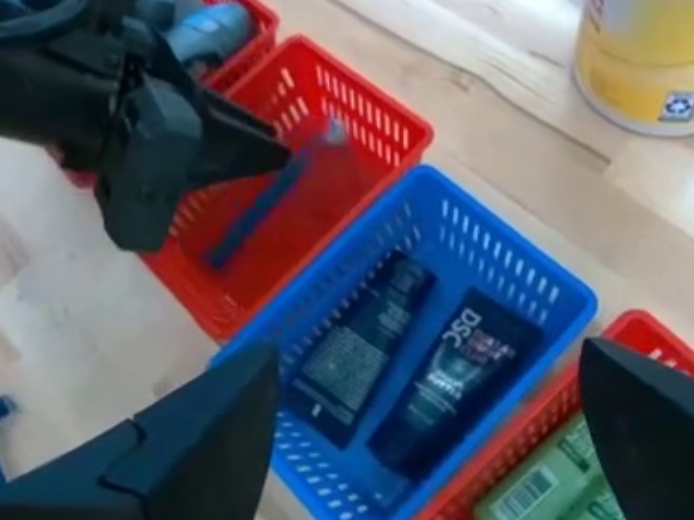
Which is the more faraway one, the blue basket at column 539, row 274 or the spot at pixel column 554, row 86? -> spot at pixel column 554, row 86
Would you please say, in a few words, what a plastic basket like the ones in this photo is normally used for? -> Holding and organizing small items
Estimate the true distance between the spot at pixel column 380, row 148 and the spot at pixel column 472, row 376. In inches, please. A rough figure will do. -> 6
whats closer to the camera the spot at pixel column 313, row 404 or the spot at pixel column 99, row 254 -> spot at pixel column 313, row 404
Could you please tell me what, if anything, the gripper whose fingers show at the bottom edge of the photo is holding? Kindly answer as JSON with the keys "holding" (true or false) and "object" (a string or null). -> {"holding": false, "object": null}
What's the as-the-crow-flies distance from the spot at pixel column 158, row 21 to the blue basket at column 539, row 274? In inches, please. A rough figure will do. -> 9
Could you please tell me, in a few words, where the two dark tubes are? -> In the blue basket
